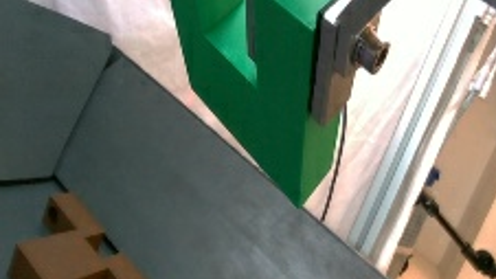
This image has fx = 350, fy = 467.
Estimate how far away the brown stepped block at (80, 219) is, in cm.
43.3
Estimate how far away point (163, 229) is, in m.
0.483
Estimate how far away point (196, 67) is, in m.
0.199
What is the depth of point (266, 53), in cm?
13.8
